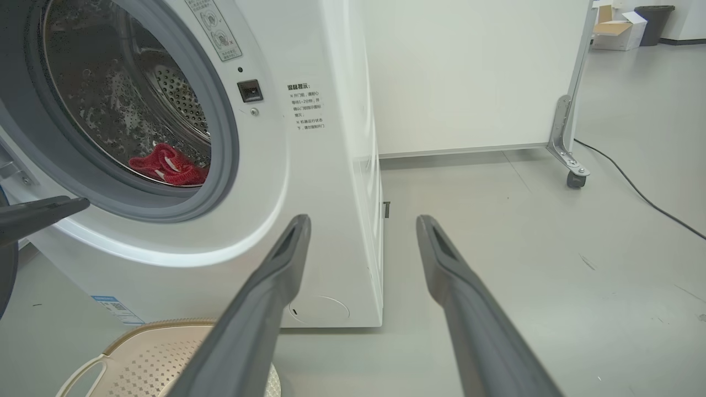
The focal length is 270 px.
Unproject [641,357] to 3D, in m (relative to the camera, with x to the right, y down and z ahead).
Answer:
(0.445, 0.245, 0.386)

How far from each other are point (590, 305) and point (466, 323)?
59.0 centimetres

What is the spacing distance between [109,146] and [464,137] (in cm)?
84.7

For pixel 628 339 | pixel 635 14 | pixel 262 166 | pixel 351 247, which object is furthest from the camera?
pixel 635 14

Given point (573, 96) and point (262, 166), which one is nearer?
point (262, 166)

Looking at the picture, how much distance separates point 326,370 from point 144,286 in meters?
0.331

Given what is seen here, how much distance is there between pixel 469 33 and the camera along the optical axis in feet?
2.161

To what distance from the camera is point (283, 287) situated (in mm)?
78

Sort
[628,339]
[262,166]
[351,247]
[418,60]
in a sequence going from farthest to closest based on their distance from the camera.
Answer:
[418,60] > [628,339] > [351,247] > [262,166]

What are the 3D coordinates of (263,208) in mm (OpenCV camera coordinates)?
(-109, 14, 338)

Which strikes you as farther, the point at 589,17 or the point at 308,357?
the point at 589,17

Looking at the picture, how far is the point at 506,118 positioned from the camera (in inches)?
30.84

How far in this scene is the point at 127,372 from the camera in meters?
0.391

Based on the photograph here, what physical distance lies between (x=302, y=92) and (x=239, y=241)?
233 mm

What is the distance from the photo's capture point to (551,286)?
50.9cm

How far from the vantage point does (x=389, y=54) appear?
70.7 centimetres

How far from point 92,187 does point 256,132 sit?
0.880ft

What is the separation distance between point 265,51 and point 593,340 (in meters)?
0.613

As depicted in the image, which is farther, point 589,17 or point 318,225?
point 589,17

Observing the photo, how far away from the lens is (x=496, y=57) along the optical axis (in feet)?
2.243

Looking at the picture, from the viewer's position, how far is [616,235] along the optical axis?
1.908 ft

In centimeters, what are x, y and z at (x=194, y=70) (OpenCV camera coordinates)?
(-14.4, -11.7, 24.5)

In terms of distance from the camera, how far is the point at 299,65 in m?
0.224
